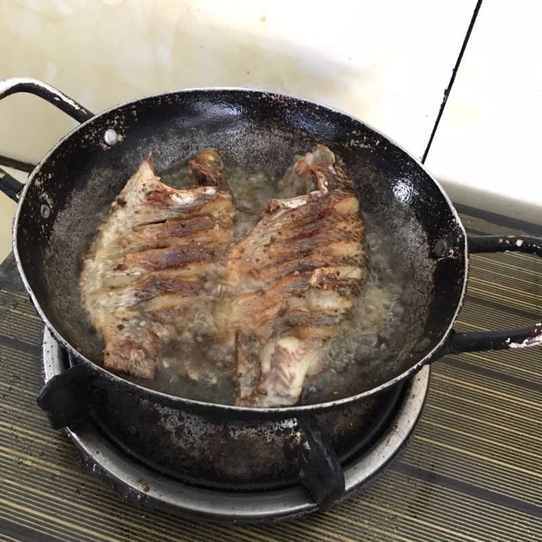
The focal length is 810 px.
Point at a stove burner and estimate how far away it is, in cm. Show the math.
Location: (238, 500)
Edge pixels: (91, 465), (395, 456)
Size in the image = sqrt((395 - 91)**2 + (465 - 456)**2) = 304 px
True size ~ 21.6 cm
Depth = focal length * true size / size in the image = 810 * 21.6 / 304 = 57.6 cm
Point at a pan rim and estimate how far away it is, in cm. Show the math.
Location: (219, 405)
Edge pixels: (12, 232), (456, 314)
Size in the image = sqrt((456 - 12)**2 + (314 - 232)**2) = 452 px
True size ~ 28.5 cm
Depth = focal length * true size / size in the image = 810 * 28.5 / 452 = 51.1 cm
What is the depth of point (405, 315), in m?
0.612
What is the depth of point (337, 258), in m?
0.608
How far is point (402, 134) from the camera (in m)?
0.753
